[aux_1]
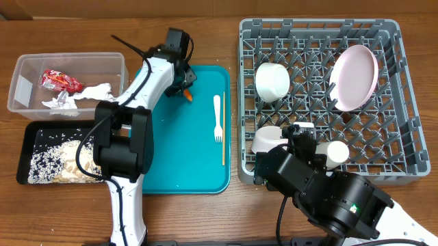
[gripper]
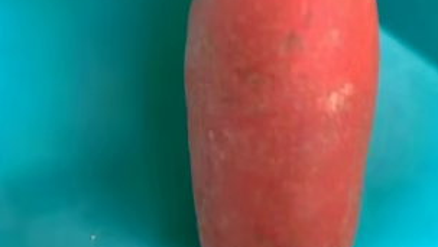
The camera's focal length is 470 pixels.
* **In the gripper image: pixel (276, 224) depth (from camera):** 7 cm.
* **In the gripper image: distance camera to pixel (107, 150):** 11 cm.
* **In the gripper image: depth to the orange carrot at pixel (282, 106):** 7 cm.
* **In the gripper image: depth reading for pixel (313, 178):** 7 cm.
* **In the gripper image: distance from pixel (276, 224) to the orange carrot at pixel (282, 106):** 2 cm.
